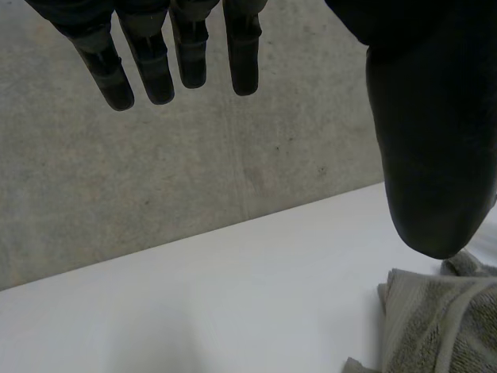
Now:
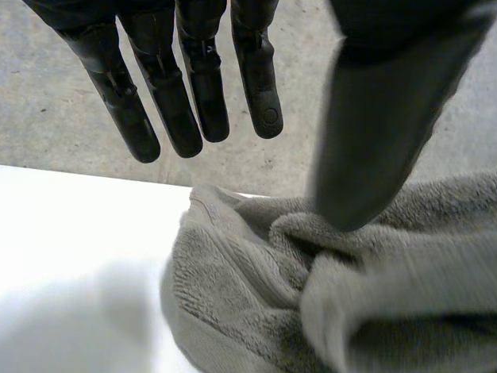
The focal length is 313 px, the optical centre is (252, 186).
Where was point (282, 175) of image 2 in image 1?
[335, 176]
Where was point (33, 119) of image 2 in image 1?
[143, 212]
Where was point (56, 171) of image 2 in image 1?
[170, 241]
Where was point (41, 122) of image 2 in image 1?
[148, 212]
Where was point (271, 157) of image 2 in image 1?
[323, 165]
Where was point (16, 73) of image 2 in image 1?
[120, 185]
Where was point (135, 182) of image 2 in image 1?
[227, 227]
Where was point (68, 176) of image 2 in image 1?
[182, 243]
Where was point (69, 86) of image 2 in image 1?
[158, 178]
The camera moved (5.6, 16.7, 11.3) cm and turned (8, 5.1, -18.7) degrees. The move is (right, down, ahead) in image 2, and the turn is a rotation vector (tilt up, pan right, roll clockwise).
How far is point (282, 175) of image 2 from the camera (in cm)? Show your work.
Same point in image 1: (335, 176)
Lens distortion: small
With the camera's turn undone = (335, 176) rotated by (-8, -5.1, 18.7) degrees = (299, 241)
Shift in y = 241 - 175 = 66 px
Pixels from centre = 241 - 186 = 55 px
Depth = (focal length · move down - pixels from centre · move ahead) / shift = (313 · 16.7 - 55 · 11.3) / 66 = (5227.1 - 621.5) / 66 = 4605.6 / 66 = 69.8 cm
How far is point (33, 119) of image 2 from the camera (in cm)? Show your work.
Same point in image 1: (143, 212)
Lens distortion: small
With the camera's turn undone = (143, 212) rotated by (-8, -5.1, 18.7) degrees = (99, 215)
Shift in y = 215 - 119 = 96 px
Pixels from centre = 215 - 186 = 29 px
Depth = (focal length · move down - pixels from centre · move ahead) / shift = (313 · 16.7 - 29 · 11.3) / 96 = (5227.1 - 327.7) / 96 = 4899.4 / 96 = 51.0 cm
